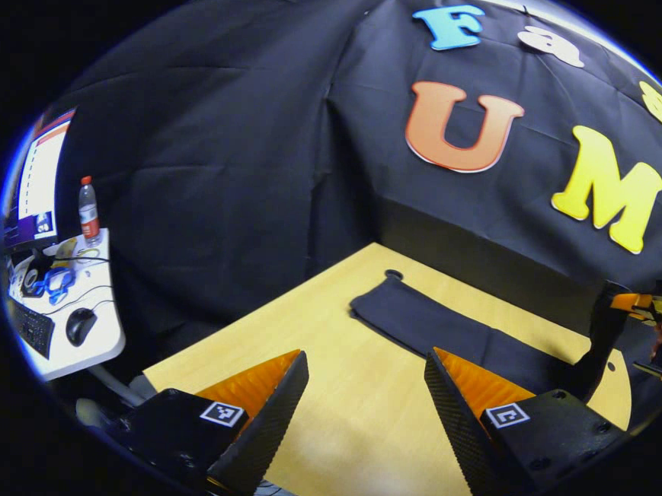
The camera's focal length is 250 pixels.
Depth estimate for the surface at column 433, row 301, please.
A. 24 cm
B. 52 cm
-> B. 52 cm
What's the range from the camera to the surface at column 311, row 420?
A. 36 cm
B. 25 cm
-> B. 25 cm
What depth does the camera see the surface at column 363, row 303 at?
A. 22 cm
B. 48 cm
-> B. 48 cm
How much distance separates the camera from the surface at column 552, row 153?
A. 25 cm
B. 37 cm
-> B. 37 cm
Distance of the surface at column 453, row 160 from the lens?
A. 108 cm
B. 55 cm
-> B. 55 cm
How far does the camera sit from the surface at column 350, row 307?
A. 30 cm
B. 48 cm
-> B. 48 cm
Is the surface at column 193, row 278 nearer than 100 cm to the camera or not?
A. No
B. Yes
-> B. Yes
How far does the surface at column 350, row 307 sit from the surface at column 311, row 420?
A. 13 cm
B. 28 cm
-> B. 28 cm
